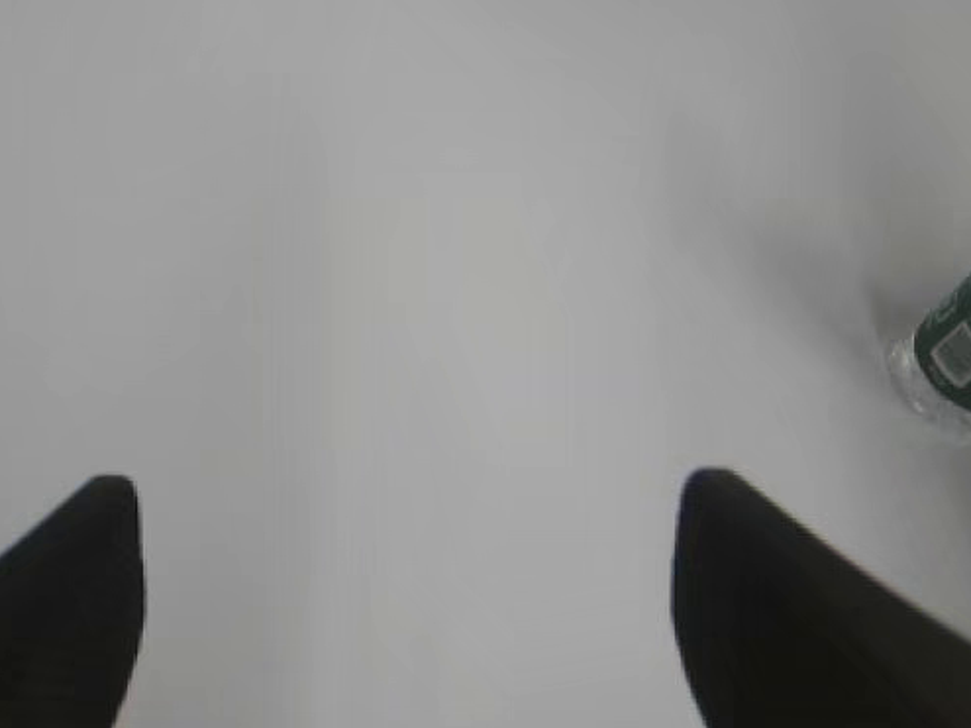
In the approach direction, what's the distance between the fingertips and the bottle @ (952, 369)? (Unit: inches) Moving straight along its axis, the tool tip reaches the level of the bottle @ (952, 369) after 12.5in.
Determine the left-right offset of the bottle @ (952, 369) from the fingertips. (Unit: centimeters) Measured sideways from the fingers, the position of the bottle @ (952, 369) is 26.3cm right.
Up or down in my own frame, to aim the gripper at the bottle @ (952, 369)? For pointing at the bottle @ (952, 369), the required vertical shift in the gripper's frame is down.
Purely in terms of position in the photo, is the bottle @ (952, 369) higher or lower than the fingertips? In the photo, the bottle @ (952, 369) appears higher than the fingertips.
